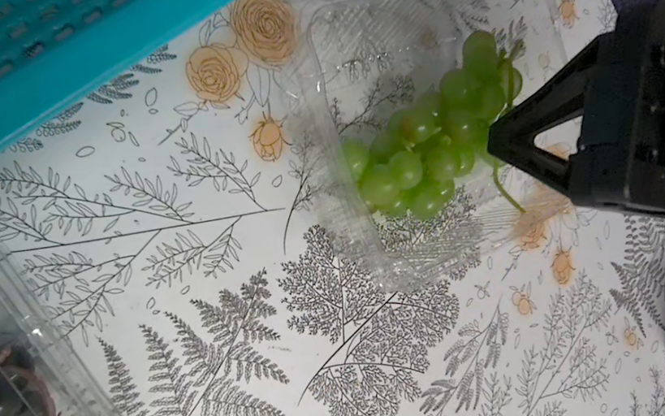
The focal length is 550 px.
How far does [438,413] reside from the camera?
307 millimetres

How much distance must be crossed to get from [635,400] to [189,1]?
1.285ft

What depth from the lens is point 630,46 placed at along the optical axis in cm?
22.3

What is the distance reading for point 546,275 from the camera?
36.9 cm

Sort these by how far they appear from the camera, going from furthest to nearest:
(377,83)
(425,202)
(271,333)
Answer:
1. (377,83)
2. (425,202)
3. (271,333)

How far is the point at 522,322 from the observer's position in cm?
35.2

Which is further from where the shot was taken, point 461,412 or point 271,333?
point 461,412

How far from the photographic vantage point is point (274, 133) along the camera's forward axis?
0.290 m

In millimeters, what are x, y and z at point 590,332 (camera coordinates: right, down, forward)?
(178, 83, 381)

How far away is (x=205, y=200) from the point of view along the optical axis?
0.265m

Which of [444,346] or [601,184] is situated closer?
[601,184]

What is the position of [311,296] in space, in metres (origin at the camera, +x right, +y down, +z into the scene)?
(-0.011, 0.044, 0.283)

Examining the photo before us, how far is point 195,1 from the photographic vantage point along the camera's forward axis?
0.546 ft

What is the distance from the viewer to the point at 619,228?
1.365ft

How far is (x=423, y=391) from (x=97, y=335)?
0.585ft

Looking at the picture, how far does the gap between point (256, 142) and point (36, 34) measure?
0.105 meters

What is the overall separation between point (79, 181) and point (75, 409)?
0.303 ft

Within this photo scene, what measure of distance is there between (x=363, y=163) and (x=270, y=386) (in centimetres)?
12.0

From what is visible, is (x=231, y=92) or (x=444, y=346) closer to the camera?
(x=231, y=92)

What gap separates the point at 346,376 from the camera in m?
0.283

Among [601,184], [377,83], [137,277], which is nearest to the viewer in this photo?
[601,184]

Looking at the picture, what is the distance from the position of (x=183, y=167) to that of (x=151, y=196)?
0.82 inches

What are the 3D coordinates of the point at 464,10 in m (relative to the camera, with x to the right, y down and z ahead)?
(0.083, -0.114, 0.373)
